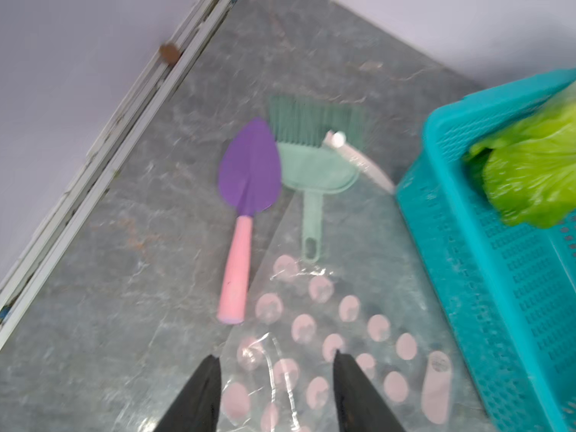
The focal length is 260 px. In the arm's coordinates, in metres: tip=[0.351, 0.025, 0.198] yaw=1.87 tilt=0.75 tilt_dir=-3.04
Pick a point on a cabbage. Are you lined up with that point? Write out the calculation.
Cabbage: at (557, 159)
Where the gripper would land, going straight down: (241, 324)
Error right in the picture ≈ 0.305 m
Error up in the picture ≈ 0.149 m
Picture right, in the arm's axes = (cos(yaw), sin(yaw)) = (cos(1.87), sin(1.87)) = (-0.295, 0.956)
Picture up, in the arm's axes = (-sin(yaw), cos(yaw)) = (-0.956, -0.295)
Move = error right · picture right + error up · picture up = 0.305 · (-0.295, 0.956) + 0.149 · (-0.956, -0.295) = (-0.232, 0.248) m
Goal = tip + move = (0.351, 0.025) + (-0.232, 0.248) = (0.119, 0.273) m
Distance to move = √((-0.232)² + 0.248²) = 0.340 m
Lined up (within 0.02 m)? 0.340 ≥ 0.02, so no
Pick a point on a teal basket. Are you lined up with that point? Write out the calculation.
Teal basket: at (536, 291)
Where the gripper would land, going straight down: (241, 324)
Error right in the picture ≈ 0.374 m
Error up in the picture ≈ 0.030 m
Picture right, in the arm's axes = (cos(yaw), sin(yaw)) = (cos(1.87), sin(1.87)) = (-0.295, 0.956)
Picture up, in the arm's axes = (-sin(yaw), cos(yaw)) = (-0.956, -0.295)
Move = error right · picture right + error up · picture up = 0.374 · (-0.295, 0.956) + 0.030 · (-0.956, -0.295) = (-0.139, 0.349) m
Goal = tip + move = (0.351, 0.025) + (-0.139, 0.349) = (0.212, 0.374) m
Distance to move = √((-0.139)² + 0.349²) = 0.376 m
Lined up (within 0.02 m)? 0.376 ≥ 0.02, so no
